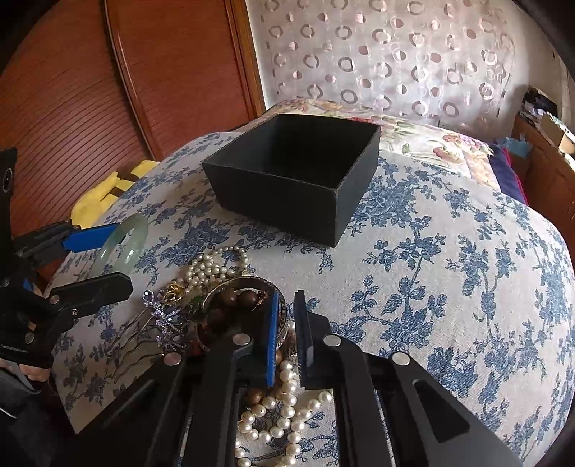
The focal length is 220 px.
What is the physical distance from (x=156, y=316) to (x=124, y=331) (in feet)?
0.178

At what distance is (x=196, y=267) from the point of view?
0.559 ft

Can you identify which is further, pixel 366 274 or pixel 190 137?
pixel 190 137

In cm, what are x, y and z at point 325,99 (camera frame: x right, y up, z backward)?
(37.0, 134.9, -175.8)

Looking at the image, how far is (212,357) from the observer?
0.217ft

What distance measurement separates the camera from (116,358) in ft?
0.413

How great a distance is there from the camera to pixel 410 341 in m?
0.113

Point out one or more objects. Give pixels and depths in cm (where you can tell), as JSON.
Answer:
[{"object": "dark metal bangle", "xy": [230, 285]}, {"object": "blue floral cover", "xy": [449, 287], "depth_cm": 12.9}, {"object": "wooden wardrobe", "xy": [107, 89]}, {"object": "open black box", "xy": [272, 200], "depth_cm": 16.3}]

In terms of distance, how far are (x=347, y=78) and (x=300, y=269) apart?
205.3 centimetres

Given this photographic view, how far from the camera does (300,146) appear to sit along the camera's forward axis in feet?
0.824

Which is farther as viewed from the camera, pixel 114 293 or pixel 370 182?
pixel 370 182

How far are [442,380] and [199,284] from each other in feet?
0.603

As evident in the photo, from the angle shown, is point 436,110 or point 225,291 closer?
point 225,291

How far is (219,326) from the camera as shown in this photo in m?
0.127

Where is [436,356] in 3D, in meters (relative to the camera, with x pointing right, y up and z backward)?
(0.094, -0.072, -0.102)

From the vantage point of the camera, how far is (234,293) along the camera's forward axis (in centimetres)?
13.8

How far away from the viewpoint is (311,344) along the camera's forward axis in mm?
77

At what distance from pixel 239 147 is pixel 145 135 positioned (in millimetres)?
787
